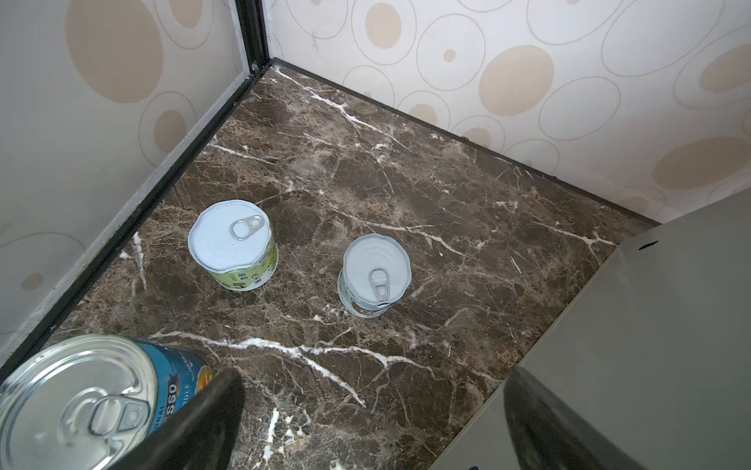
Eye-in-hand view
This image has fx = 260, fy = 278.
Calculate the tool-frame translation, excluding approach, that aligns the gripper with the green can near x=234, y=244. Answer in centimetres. 13.2 centimetres to the left; 3.6 centimetres down.
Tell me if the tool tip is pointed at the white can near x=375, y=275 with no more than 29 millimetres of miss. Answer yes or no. No.
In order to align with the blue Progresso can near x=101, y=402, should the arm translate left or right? Left.
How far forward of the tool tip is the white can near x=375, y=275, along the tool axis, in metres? 0.168 metres.
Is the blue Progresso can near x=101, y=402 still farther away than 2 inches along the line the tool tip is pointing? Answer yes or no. No.
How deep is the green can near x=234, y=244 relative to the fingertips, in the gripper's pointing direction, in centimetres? 16.8 centimetres.
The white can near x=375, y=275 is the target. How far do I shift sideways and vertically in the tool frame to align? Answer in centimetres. 0.7 centimetres to the right; 7.1 centimetres down.
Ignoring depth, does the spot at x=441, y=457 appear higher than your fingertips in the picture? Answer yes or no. No.
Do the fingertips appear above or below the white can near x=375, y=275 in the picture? Below.
